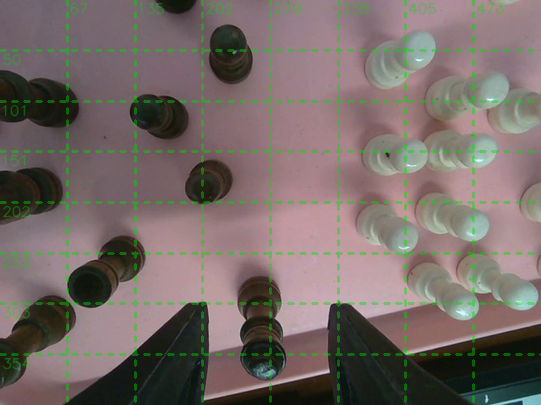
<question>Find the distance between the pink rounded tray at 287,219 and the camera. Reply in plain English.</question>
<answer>About 13.2 centimetres.</answer>
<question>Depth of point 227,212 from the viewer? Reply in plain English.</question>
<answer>About 13.1 centimetres.</answer>
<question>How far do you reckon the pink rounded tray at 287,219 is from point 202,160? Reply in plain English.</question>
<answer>roughly 4.1 centimetres</answer>
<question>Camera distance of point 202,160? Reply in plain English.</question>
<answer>Roughly 12.7 centimetres.</answer>
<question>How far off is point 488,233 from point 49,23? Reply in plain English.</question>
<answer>About 18.8 centimetres, straight-line.</answer>
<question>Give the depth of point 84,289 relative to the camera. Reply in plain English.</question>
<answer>10.1 centimetres.</answer>
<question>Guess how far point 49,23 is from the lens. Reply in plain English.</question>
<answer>11.6 centimetres, roughly.</answer>
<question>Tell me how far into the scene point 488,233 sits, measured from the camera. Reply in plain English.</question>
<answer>Somewhere near 13.8 centimetres.</answer>
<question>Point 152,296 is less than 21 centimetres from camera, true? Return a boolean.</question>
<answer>True</answer>
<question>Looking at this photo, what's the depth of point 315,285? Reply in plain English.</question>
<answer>13.8 centimetres, roughly.</answer>
